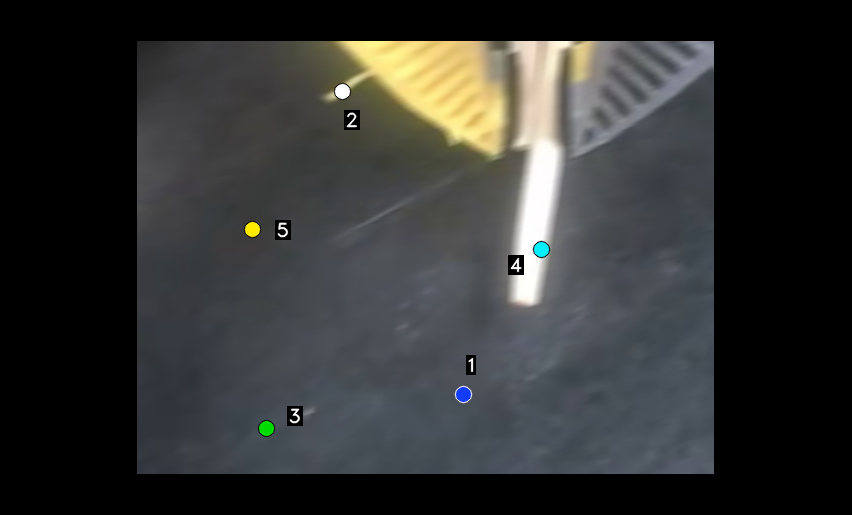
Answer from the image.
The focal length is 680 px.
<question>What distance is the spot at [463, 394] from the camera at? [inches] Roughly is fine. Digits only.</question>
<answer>5</answer>
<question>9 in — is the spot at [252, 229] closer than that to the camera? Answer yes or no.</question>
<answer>Yes.</answer>
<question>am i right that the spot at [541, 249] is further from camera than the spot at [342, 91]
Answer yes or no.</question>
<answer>No.</answer>
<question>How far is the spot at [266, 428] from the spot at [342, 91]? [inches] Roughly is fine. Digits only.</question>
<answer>3</answer>
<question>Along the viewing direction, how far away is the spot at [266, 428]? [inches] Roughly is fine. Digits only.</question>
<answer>5</answer>
